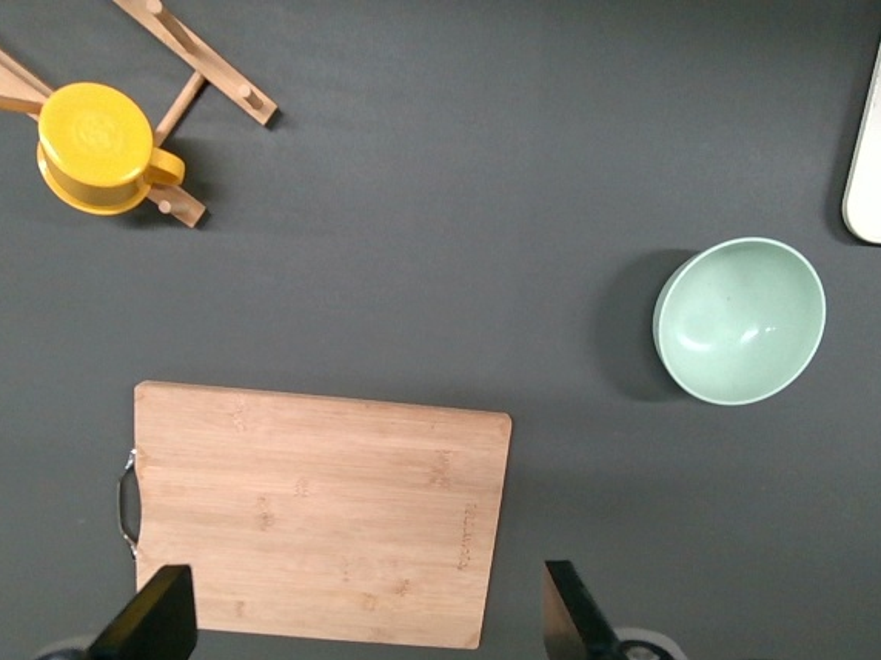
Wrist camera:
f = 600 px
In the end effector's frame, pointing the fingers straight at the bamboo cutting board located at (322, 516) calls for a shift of 0.069 m to the left and 0.100 m down.
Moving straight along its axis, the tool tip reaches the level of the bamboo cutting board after 0.376 m.
